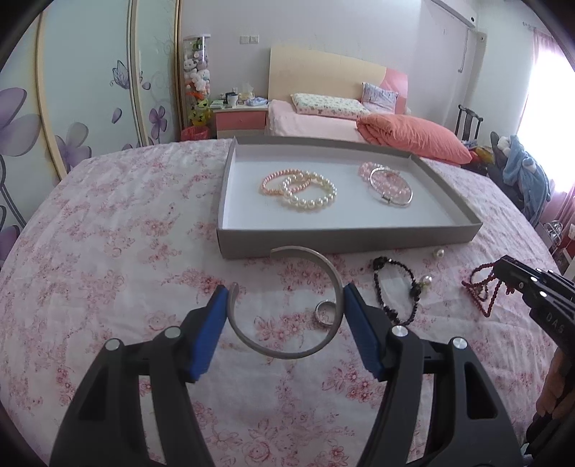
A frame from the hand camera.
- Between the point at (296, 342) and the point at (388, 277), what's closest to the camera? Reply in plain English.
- the point at (296, 342)
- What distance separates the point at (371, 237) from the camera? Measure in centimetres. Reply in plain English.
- Looks like 18.9 cm.
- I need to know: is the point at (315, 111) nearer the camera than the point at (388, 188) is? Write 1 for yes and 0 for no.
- 0
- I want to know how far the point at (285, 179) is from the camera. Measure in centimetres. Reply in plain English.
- I'd estimate 26.7 cm.
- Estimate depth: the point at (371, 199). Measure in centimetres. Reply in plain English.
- Maybe 27.2 cm.
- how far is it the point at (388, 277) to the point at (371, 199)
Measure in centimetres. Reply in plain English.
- About 12.2 cm.
